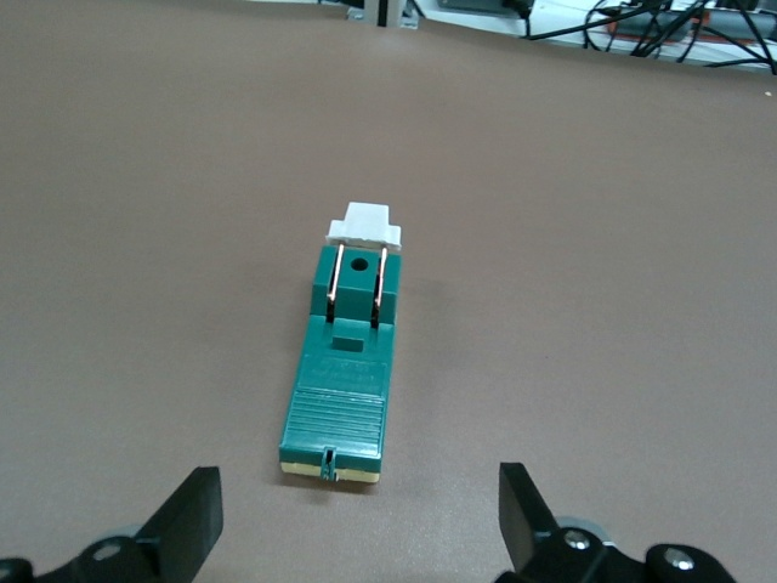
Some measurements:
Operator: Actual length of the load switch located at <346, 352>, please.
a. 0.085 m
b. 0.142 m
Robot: b
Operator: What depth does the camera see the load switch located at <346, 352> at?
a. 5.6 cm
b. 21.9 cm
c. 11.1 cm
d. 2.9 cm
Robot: b
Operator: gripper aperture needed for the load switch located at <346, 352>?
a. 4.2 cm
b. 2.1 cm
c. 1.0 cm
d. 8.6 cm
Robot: a
